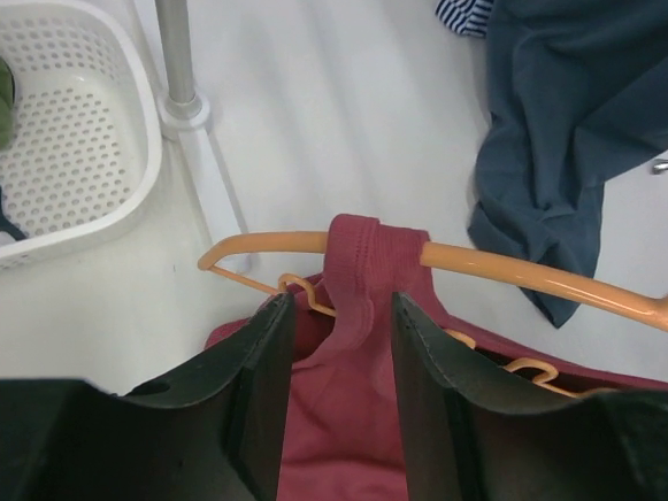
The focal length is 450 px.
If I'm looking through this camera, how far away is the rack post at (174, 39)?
15 inches
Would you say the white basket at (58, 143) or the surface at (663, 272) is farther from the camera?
the surface at (663, 272)
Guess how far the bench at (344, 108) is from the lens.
21 inches
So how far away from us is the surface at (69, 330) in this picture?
16 inches
